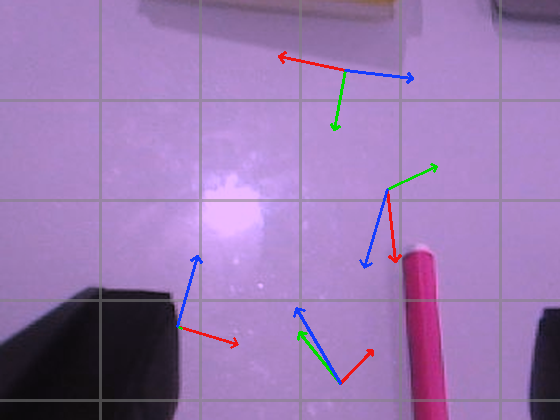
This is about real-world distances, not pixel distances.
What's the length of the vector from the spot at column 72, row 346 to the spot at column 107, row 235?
about 29.8 centimetres
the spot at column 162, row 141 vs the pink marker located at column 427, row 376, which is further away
the spot at column 162, row 141
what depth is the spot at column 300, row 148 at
about 41.9 centimetres
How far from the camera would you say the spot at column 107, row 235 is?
about 39.3 centimetres
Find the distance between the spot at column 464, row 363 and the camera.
about 36.3 centimetres
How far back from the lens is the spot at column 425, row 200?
about 40.4 centimetres
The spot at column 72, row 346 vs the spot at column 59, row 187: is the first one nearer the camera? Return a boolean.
true
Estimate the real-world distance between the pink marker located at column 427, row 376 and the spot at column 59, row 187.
about 20.4 centimetres
